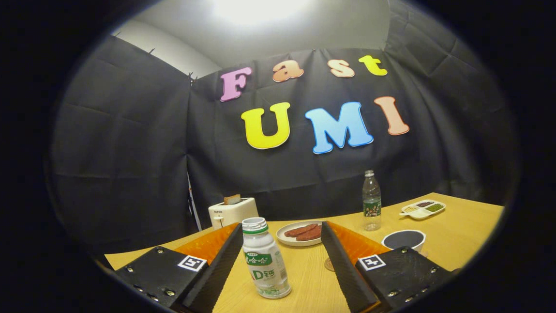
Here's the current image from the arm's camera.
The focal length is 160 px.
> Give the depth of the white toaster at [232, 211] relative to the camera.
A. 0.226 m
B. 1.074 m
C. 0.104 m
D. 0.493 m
D
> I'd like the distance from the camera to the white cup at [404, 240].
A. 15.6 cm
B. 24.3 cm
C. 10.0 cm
A
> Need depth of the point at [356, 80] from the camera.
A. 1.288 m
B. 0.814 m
B
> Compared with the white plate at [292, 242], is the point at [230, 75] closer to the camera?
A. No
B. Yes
A
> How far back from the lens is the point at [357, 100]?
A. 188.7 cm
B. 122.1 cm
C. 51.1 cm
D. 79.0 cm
D
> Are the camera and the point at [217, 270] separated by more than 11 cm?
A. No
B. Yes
A
